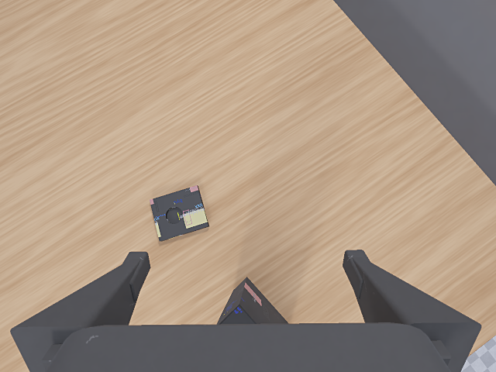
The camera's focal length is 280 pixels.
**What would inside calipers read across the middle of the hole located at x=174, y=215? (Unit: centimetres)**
About 2 cm

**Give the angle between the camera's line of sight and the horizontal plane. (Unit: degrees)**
About 78 deg

